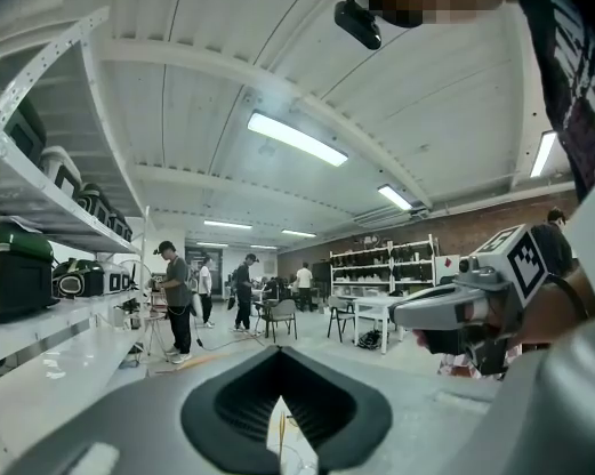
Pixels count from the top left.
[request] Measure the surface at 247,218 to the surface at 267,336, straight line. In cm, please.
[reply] I get 305.7 centimeters.
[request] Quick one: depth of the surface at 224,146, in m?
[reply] Its depth is about 2.085 meters.
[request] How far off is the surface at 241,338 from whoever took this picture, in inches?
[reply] Roughly 104.5 inches from the viewpoint.
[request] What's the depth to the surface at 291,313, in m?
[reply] The surface at 291,313 sits about 2.837 meters away.
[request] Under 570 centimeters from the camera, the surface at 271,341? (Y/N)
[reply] Y.
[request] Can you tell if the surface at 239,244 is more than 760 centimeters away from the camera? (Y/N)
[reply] N.
